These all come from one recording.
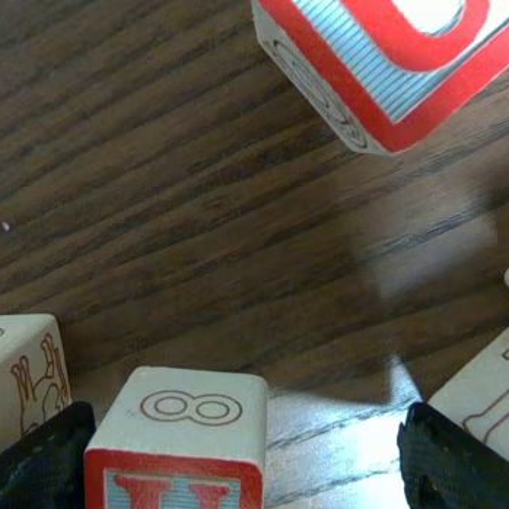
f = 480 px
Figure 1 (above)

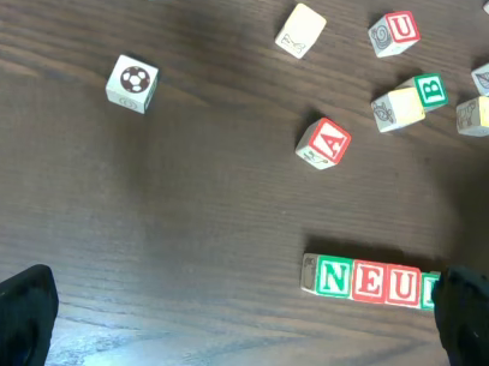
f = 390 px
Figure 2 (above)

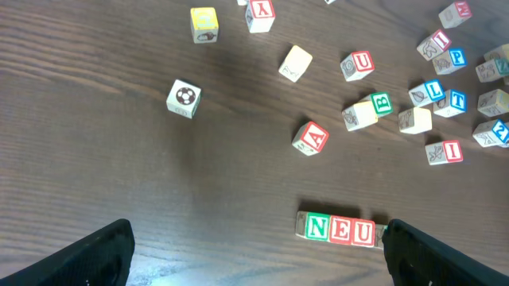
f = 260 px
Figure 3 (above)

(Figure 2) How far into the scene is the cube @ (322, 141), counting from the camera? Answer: 316 millimeters.
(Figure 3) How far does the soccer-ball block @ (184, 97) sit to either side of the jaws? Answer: Left 80 millimeters.
